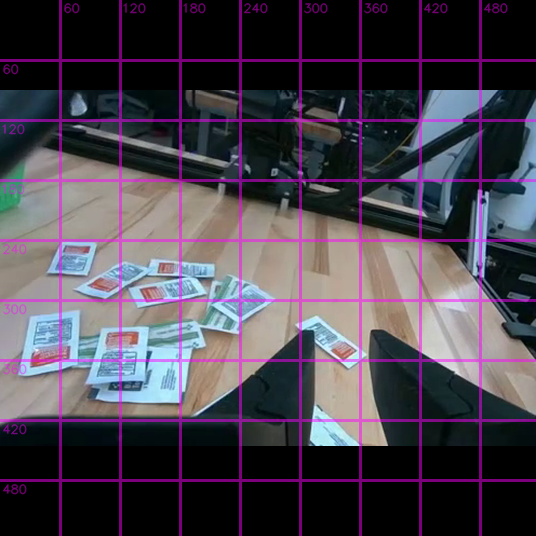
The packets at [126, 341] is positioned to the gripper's left.
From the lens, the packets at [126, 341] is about 26.1 centimeters away.
